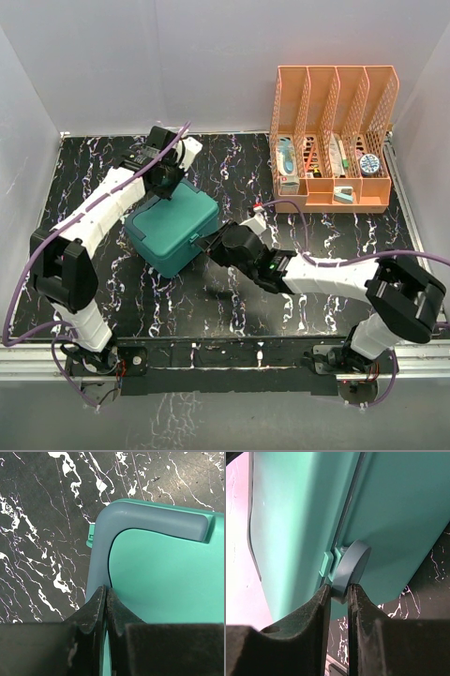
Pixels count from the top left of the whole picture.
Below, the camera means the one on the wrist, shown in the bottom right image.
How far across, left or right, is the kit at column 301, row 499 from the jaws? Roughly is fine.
Left: 0.02 m.
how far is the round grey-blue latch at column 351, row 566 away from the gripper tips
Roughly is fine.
About 0.02 m.
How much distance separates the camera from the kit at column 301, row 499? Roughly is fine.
About 0.12 m.
